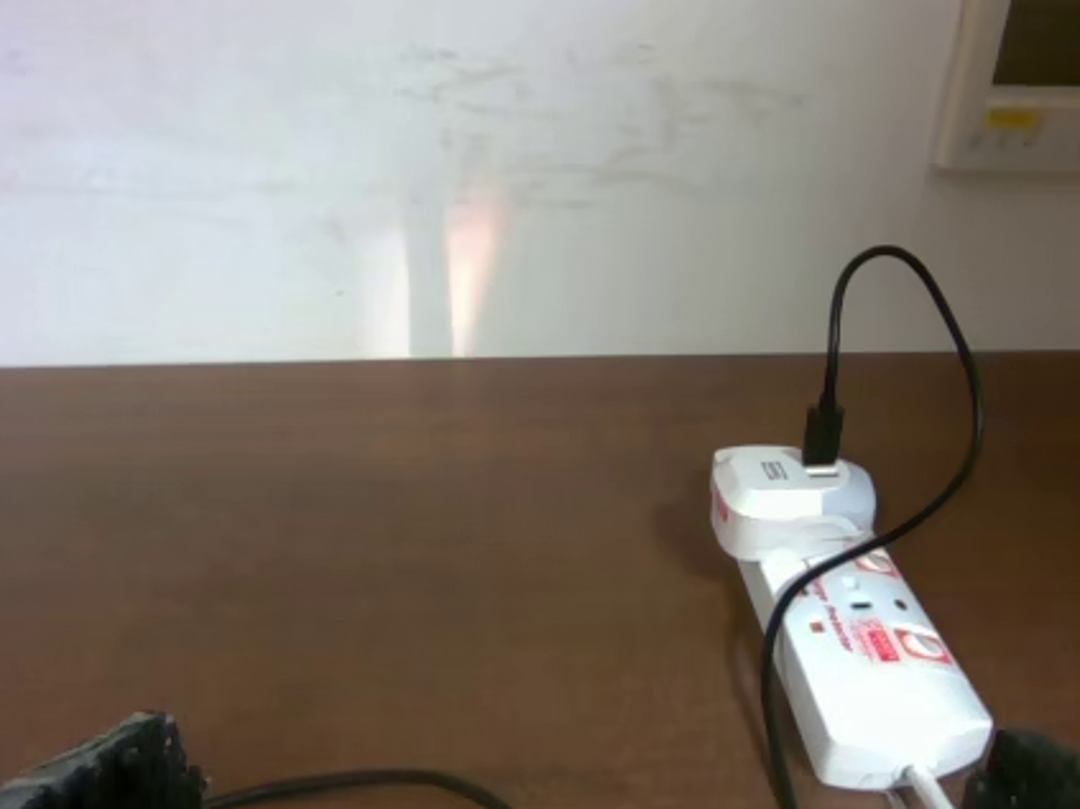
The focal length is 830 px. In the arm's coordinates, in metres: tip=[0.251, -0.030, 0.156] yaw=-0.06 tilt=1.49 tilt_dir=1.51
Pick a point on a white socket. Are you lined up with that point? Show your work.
White socket: at (866, 669)
Where the gripper would land, going straight down: below the picture
Offset right in the picture: about 0.104 m
Offset up in the picture: about 0.166 m
Picture right, in the arm's axes = (cos(yaw), sin(yaw)) = (cos(-0.06), sin(-0.06)) = (0.998, -0.060)
Picture up, in the arm's axes = (-sin(yaw), cos(yaw)) = (0.060, 0.998)
Move = offset right * picture right + offset up * picture up = 0.104 * (0.998, -0.060) + 0.166 * (0.060, 0.998) = (0.114, 0.159) m
Target = tip + move = (0.251, -0.030) + (0.114, 0.159) = (0.365, 0.129) m
Distance to move = sqrt(0.114^2 + 0.159^2) = 0.196 m
Lined up (within 0.02 m)? 0.196 >= 0.02, so no
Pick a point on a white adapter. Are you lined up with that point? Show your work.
White adapter: at (787, 486)
Where the gripper would land, going straight down: below the picture
Offset right in the picture: about 0.087 m
Offset up in the picture: about 0.247 m
Picture right, in the arm's axes = (cos(yaw), sin(yaw)) = (cos(-0.06), sin(-0.06)) = (0.998, -0.060)
Picture up, in the arm's axes = (-sin(yaw), cos(yaw)) = (0.060, 0.998)
Move = offset right * picture right + offset up * picture up = 0.087 * (0.998, -0.060) + 0.247 * (0.060, 0.998) = (0.102, 0.241) m
Target = tip + move = (0.251, -0.030) + (0.102, 0.241) = (0.353, 0.211) m
Distance to move = sqrt(0.102^2 + 0.241^2) = 0.262 m
Lined up (within 0.02 m)? 0.262 >= 0.02, so no
